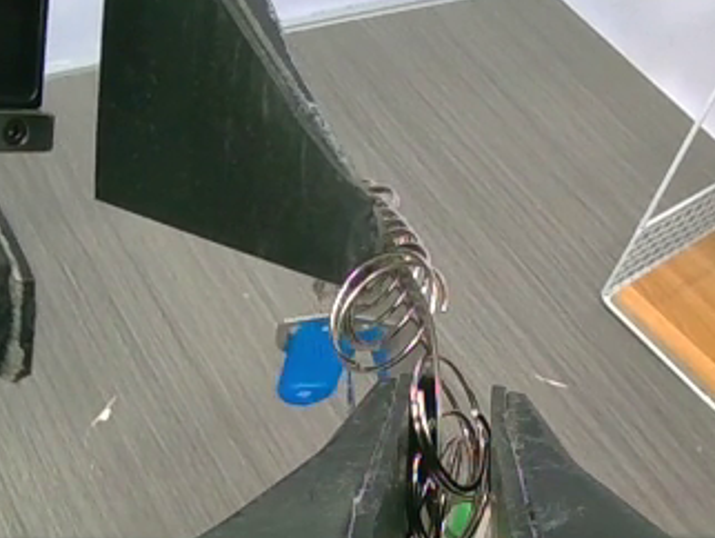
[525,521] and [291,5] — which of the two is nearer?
[525,521]

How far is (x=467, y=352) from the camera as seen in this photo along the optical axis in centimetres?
60.3

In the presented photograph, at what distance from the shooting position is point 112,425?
0.54 m

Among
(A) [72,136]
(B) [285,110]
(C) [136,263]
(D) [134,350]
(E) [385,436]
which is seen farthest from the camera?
(A) [72,136]

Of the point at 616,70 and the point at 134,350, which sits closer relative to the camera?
the point at 134,350

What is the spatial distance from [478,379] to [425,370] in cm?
44.8

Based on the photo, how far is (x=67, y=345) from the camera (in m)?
0.57

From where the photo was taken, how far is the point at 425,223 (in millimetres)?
680

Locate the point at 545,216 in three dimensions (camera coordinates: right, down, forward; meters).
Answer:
(0.154, -0.043, 0.702)

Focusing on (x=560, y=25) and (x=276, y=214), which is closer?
(x=276, y=214)

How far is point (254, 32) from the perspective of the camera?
0.17 metres

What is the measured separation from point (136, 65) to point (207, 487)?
1.220 ft

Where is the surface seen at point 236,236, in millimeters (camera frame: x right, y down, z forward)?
(-24, -6, 181)

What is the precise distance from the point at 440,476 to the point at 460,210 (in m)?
0.57

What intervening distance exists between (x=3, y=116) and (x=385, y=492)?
14.1cm

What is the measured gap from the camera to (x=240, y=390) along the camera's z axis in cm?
56.3

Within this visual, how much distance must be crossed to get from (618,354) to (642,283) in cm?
6.7

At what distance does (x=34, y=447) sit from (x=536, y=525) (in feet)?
1.61

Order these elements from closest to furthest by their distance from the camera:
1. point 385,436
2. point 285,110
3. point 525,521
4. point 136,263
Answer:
point 525,521 < point 385,436 < point 285,110 < point 136,263

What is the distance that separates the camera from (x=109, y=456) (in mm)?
524

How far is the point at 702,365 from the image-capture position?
60.1 centimetres

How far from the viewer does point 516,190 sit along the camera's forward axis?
718 millimetres

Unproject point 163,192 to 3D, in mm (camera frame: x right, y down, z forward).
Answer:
(-40, -16, 190)
